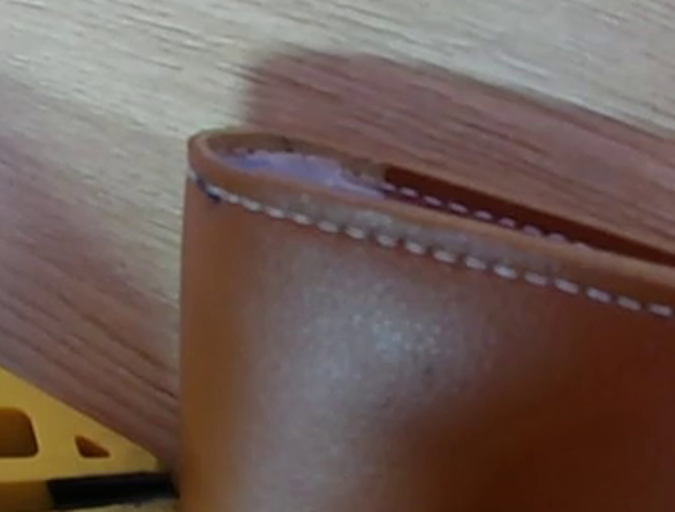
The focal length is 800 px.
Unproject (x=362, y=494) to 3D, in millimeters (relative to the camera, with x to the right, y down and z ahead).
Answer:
(3, 28, 92)

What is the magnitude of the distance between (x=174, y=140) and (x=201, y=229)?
2.2cm

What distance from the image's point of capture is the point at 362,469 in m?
0.091

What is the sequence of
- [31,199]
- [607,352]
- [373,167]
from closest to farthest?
[607,352] → [373,167] → [31,199]

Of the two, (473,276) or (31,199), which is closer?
(473,276)

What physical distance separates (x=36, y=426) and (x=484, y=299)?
0.265 ft

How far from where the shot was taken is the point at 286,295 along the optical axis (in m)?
0.087

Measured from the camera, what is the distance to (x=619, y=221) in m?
0.085

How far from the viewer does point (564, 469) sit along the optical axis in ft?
0.262

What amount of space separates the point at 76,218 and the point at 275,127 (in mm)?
41

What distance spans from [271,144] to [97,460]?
0.061 m

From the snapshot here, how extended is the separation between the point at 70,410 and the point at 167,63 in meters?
0.060

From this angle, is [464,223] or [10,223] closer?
[464,223]

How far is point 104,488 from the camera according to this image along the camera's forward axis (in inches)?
4.71

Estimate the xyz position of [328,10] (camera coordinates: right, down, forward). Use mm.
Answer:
(-1, -29, 92)

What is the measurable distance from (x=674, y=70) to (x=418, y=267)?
34 millimetres

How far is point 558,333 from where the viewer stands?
0.248ft

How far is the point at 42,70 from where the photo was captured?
0.381ft

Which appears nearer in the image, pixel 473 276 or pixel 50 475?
pixel 473 276

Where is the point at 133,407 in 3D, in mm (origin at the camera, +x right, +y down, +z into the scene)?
(-35, 25, 131)

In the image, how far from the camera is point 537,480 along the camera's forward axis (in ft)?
0.268

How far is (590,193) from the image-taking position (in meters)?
0.085

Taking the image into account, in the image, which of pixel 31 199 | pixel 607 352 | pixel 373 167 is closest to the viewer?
pixel 607 352
